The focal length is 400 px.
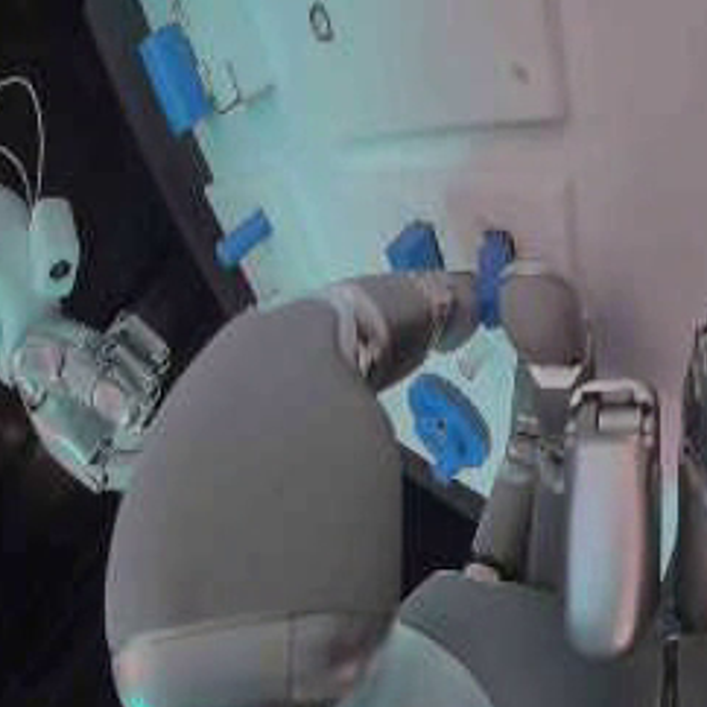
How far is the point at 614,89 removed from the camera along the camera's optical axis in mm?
78

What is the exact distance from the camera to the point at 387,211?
0.175 meters

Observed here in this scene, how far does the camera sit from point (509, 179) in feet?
0.385

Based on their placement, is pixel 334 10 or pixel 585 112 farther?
pixel 334 10

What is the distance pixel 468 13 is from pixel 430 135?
1.71 inches

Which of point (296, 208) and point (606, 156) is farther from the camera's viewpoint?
point (296, 208)

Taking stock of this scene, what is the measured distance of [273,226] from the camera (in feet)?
0.911

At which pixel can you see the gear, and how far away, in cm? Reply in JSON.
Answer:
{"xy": [448, 419], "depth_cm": 21.9}

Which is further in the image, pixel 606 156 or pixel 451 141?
pixel 451 141

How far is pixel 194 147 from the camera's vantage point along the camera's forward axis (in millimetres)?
347

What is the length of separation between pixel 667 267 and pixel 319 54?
0.145 metres

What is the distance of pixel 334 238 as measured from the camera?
22.6cm

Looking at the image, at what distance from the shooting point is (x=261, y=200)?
0.901 ft

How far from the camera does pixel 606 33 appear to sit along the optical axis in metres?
0.073

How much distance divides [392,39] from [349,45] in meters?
0.024

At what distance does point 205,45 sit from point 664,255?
248 millimetres

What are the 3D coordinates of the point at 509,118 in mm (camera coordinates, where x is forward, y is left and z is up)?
(101, -43, 55)

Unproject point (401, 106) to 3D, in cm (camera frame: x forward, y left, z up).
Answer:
(13.0, -1.4, 7.0)
